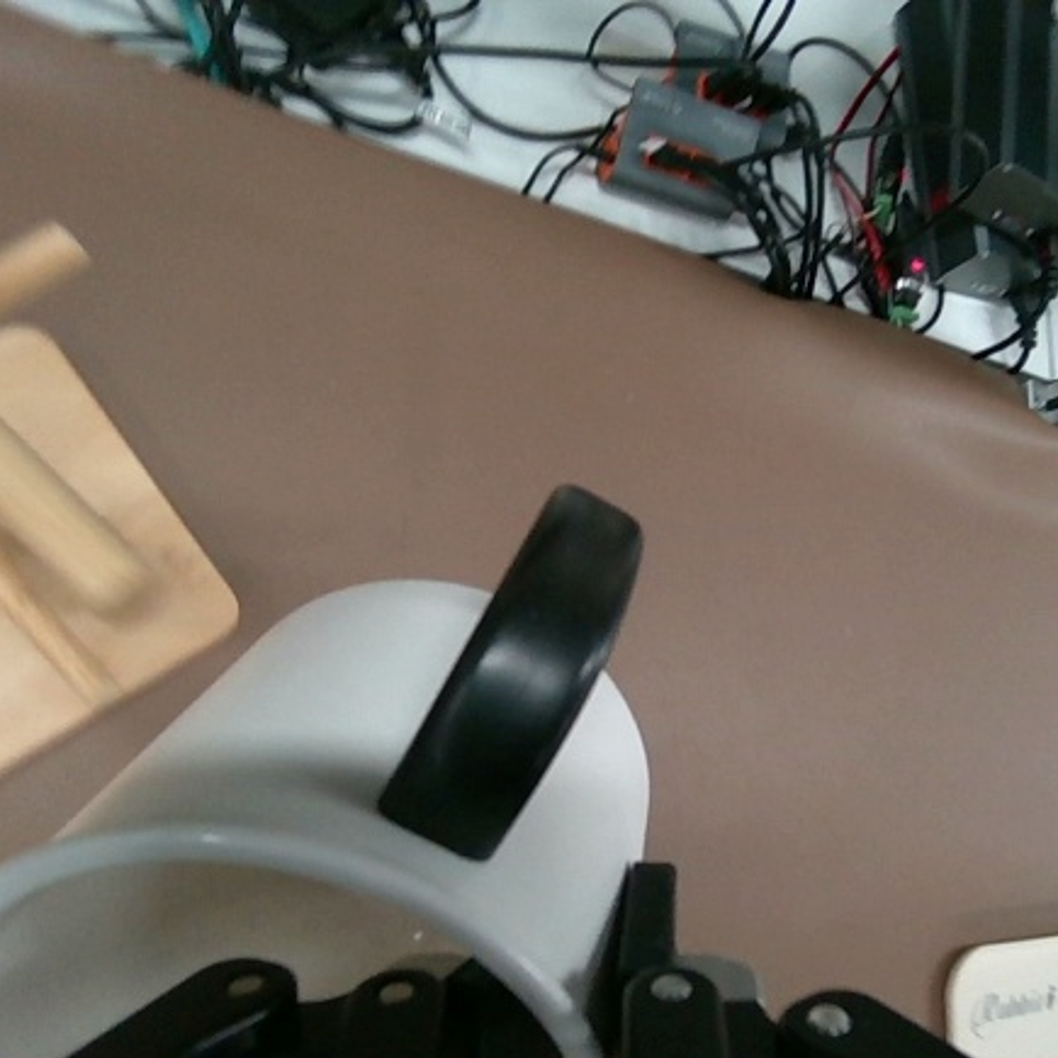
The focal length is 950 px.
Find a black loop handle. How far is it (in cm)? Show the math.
Position in the image: (521, 670)
Edges: (432, 839), (618, 508)
Apparent size = √((618 - 432)² + (839 - 508)²) = 380 px
Real size ≈ 4.2 cm
Distance = focal length · real size / apparent size = 950 · 4.2 / 380 = 10.5 cm
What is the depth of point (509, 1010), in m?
0.115
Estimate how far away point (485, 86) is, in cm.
57.5
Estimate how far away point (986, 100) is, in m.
0.677
